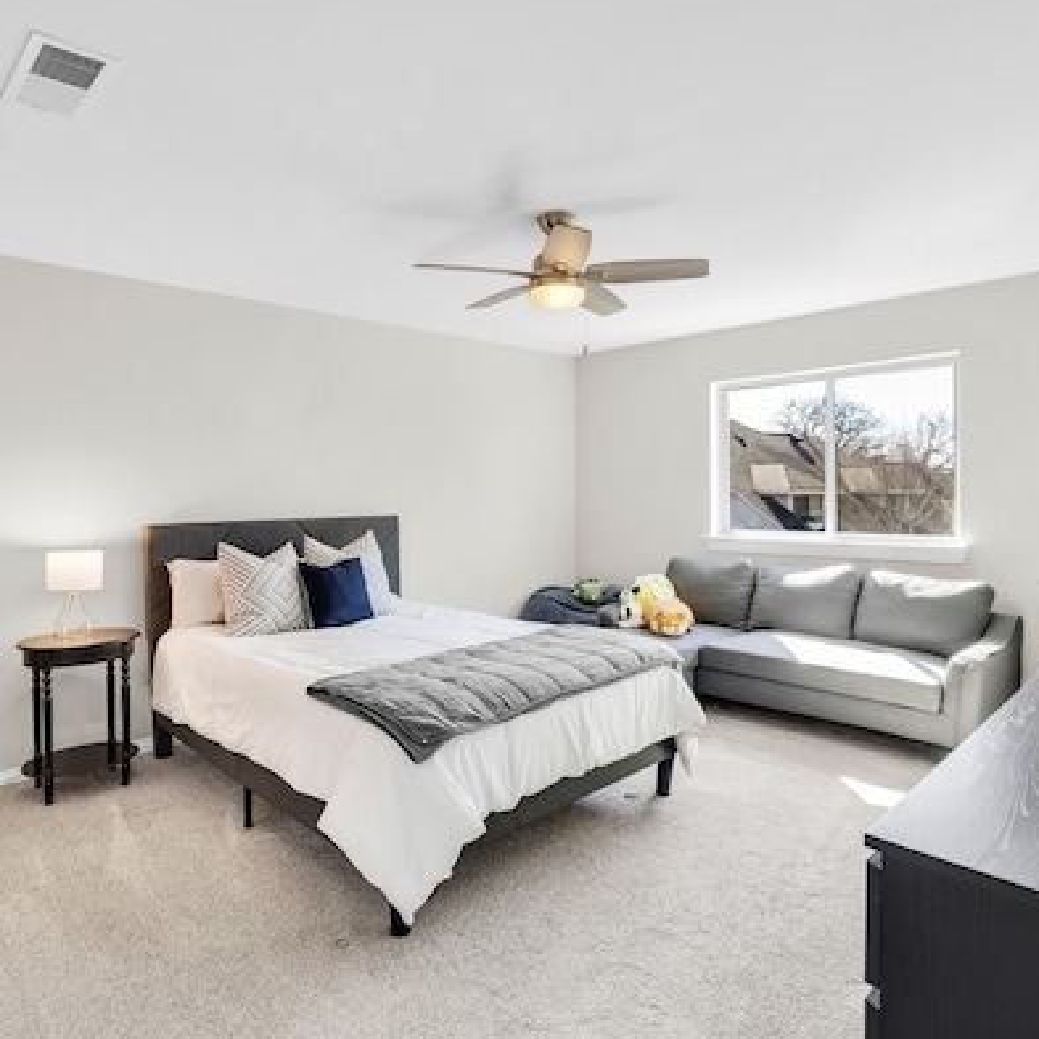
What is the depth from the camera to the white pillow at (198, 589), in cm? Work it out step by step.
Edges: (194, 559), (194, 626)
Actual size across the line of sight ~ 34.1 cm
Apparent size = 626 - 559 = 67 px
Focal length ~ 760 px
Depth = focal length * actual size / apparent size = 760 * 34.1 / 67 = 386.8 cm
